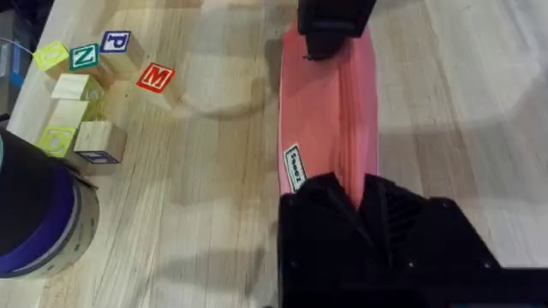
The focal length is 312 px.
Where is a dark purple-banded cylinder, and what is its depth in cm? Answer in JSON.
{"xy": [33, 222], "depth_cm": 22.0}
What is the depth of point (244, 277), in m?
0.250
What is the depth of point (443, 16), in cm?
34.4
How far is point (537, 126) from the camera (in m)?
0.285
